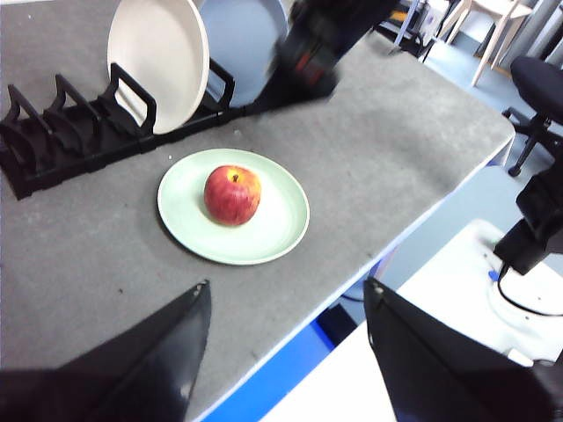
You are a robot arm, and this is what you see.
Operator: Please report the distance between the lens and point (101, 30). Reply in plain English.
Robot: The camera is separated from point (101, 30) by 75.1 centimetres.
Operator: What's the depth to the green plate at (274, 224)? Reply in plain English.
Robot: Looking through the camera, the green plate at (274, 224) is about 54.2 centimetres away.
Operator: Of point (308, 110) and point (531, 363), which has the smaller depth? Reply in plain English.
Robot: In this photo, of point (308, 110) and point (531, 363), the one closer to the camera is point (531, 363).
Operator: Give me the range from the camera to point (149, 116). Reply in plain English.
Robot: The z-distance from the camera to point (149, 116) is 55.4 centimetres.
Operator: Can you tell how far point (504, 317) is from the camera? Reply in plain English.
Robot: The depth of point (504, 317) is 54.4 centimetres.
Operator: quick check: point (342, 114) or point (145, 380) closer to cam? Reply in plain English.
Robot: In the comparison between point (342, 114) and point (145, 380), the closer to the camera is point (145, 380).
